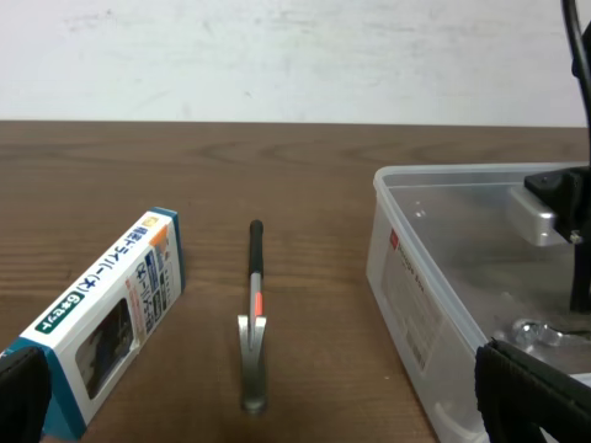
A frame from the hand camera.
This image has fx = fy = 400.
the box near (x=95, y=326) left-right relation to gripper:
left
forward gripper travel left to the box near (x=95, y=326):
10.0 cm
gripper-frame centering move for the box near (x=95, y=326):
9.9 cm to the left / 7.5 cm down
